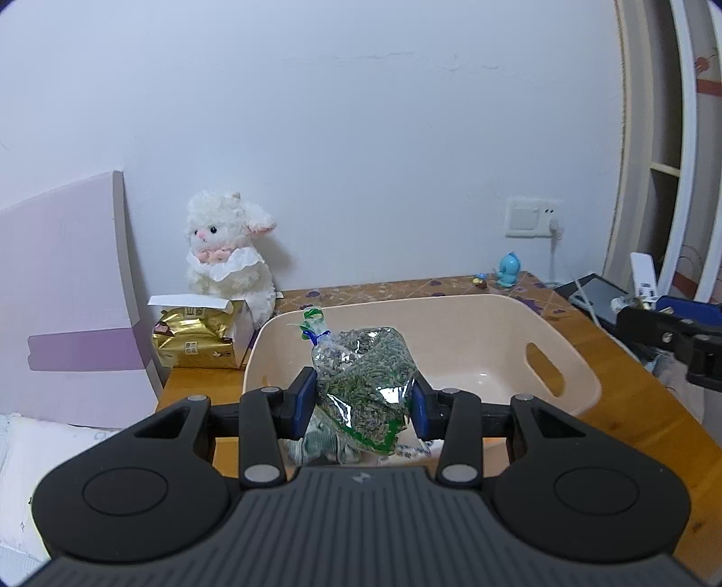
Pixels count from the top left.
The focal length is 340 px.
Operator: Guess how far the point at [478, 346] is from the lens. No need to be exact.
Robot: ~0.41 metres
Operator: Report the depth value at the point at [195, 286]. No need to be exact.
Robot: ~0.51 metres
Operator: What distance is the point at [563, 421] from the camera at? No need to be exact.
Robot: ~0.08 metres
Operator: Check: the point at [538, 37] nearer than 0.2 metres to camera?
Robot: no
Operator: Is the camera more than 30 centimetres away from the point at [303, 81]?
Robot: yes
